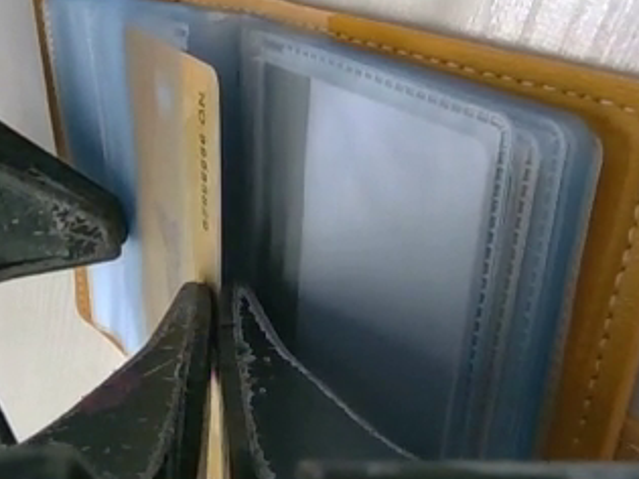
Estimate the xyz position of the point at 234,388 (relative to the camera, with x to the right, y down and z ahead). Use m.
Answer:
(-0.011, 0.018, 0.098)

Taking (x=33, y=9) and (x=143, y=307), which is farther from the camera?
(x=33, y=9)

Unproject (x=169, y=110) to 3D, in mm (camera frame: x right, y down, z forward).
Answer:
(-28, -24, 147)

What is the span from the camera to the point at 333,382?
13.6 centimetres

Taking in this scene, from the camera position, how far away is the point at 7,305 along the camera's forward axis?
303 mm

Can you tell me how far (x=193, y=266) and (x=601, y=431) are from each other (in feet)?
0.255

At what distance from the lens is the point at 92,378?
0.804 feet

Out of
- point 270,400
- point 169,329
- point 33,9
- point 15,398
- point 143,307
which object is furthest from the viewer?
point 15,398

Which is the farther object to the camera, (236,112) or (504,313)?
(236,112)

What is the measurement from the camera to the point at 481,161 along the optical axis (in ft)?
0.339

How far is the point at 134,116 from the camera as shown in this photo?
6.50 inches

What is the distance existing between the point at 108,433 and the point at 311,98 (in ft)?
0.215

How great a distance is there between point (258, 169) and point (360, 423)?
65mm

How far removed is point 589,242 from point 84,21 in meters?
0.120

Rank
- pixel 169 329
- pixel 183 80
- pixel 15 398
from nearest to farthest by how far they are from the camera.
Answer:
pixel 169 329, pixel 183 80, pixel 15 398

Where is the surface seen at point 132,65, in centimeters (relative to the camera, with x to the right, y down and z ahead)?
(-3.9, -3.6, 16.0)

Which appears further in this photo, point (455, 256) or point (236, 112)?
point (236, 112)

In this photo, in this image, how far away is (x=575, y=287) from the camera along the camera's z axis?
0.339ft

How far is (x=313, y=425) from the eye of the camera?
85 mm

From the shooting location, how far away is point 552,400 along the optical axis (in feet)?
0.363

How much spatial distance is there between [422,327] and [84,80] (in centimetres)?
10.6

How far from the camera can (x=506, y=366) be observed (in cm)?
10.9

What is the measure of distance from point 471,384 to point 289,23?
0.065 metres
